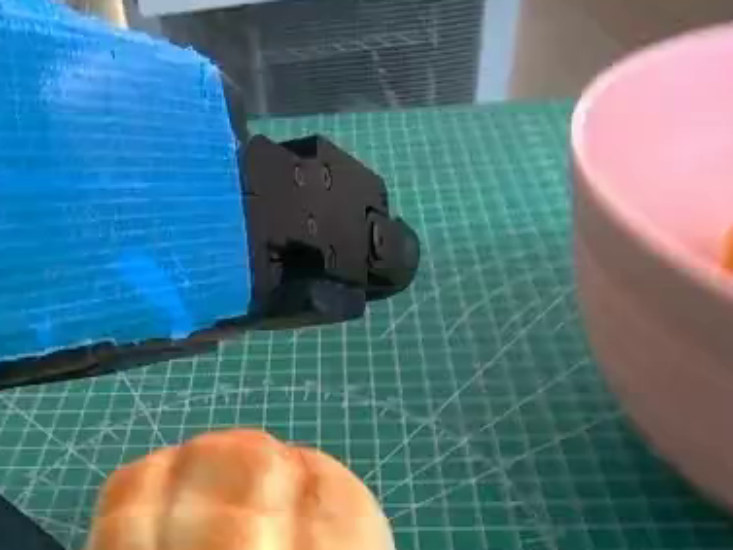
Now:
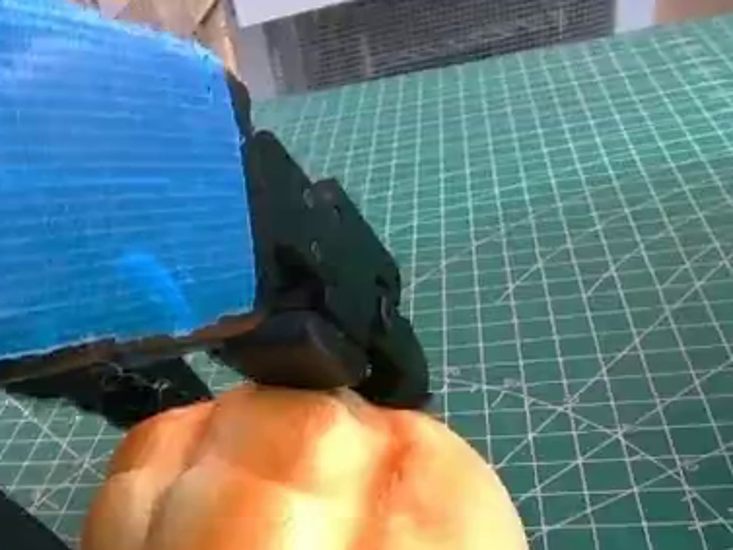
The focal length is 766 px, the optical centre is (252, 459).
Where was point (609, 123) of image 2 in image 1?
[469, 189]
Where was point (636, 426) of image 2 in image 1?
[476, 436]
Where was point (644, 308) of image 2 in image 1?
[485, 348]
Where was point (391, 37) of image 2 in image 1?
[282, 40]
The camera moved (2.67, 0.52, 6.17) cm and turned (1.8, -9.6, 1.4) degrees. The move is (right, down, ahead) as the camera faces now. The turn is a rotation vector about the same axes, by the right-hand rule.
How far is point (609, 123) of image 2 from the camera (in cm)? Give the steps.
In image 1: (469, 189)
Lens distortion: small
Corrected for the turn = (469, 189) rotated by (-1.8, 9.6, -1.4) degrees = (606, 192)
Shift in y = 192 - 123 = 69 px
Pixels from centre = 192 - 459 = -267 px
Depth = (focal length · move down - pixels from centre · move ahead) / shift = (766 · 0.52 - (-267) · 6.17) / 69 = (398.32 - (-1647.39)) / 69 = 2045.71 / 69 = 29.6 cm
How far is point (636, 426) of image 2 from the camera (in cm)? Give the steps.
In image 1: (476, 436)
Lens distortion: small
Corrected for the turn = (476, 436) rotated by (-1.8, 9.6, -1.4) degrees = (623, 452)
Shift in y = 452 - 426 = 26 px
Pixels from centre = 452 - 459 = -7 px
Depth = (focal length · move down - pixels from centre · move ahead) / shift = (766 · 0.52 - (-7) · 6.17) / 26 = (398.32 - (-43.19)) / 26 = 441.51 / 26 = 17.0 cm
